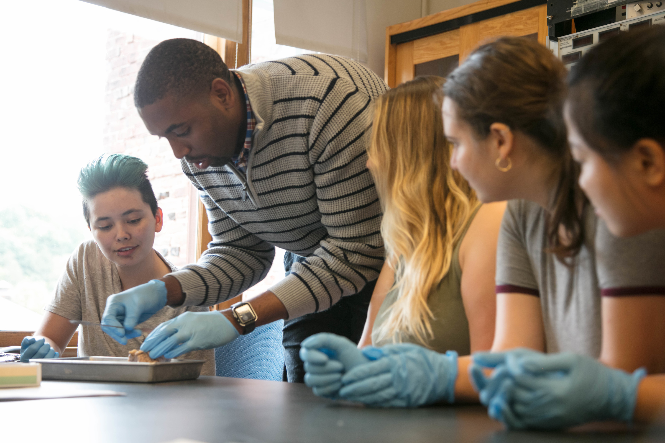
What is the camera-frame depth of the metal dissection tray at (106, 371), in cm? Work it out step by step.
Edge pixels: (29, 362), (201, 367)
Actual size across the line of sight ≈ 33.0 cm
Size in the image = √((201 − 29)² + (367 − 362)²) = 172 px
Focal length ≈ 620 px
Depth = focal length × actual size ÷ size in the image = 620 × 33.0 ÷ 172 = 119.0 cm
